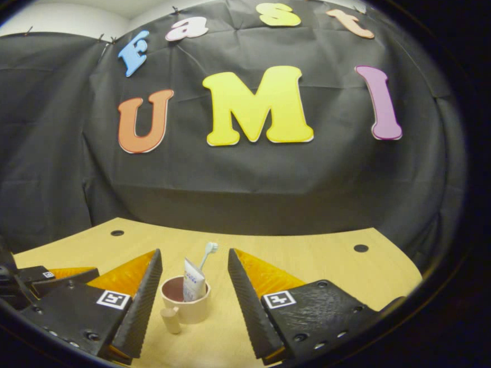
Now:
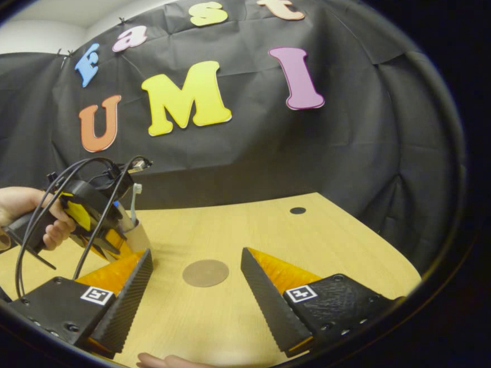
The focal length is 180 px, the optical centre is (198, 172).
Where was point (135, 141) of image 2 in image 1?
[188, 148]
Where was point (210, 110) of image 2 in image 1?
[289, 125]
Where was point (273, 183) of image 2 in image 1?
[341, 218]
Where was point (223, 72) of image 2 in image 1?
[304, 82]
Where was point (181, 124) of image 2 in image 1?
[250, 137]
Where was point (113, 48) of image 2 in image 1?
[166, 37]
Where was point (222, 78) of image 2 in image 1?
[303, 88]
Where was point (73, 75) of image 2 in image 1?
[116, 63]
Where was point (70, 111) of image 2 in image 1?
[108, 102]
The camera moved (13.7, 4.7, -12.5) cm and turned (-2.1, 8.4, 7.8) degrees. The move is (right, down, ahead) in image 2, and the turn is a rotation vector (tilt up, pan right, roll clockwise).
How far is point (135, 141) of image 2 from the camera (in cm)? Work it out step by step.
In image 1: (188, 148)
Lens distortion: too large to triangulate
Estimated depth ≈ 74.6 cm
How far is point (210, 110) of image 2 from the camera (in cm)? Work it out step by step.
In image 1: (289, 125)
Lens distortion: too large to triangulate
Estimated depth ≈ 64.3 cm
